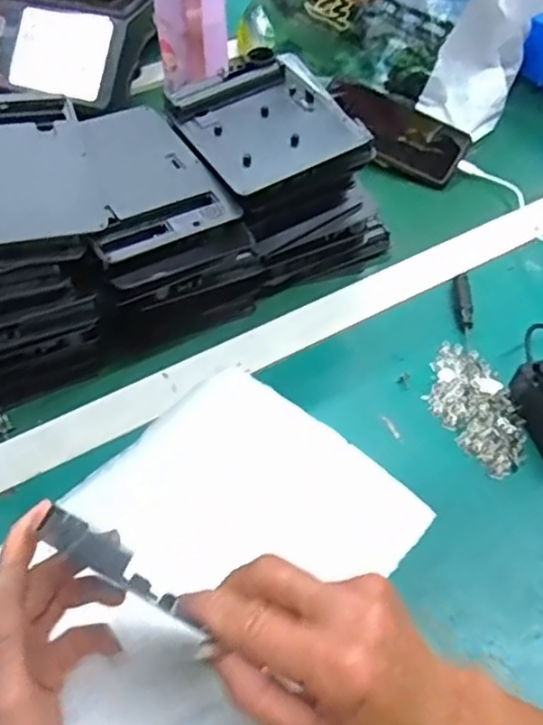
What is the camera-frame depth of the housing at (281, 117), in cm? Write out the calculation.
Edges: (166, 97), (372, 153)
Actual span across the view ≈ 16.3 cm
Apparent span = sqrt((372 - 166)^2 + (153 - 97)^2) = 213 px
Focal length ≈ 680 px
Depth = focal length * actual span / apparent span = 680 * 16.3 / 213 = 52.0 cm
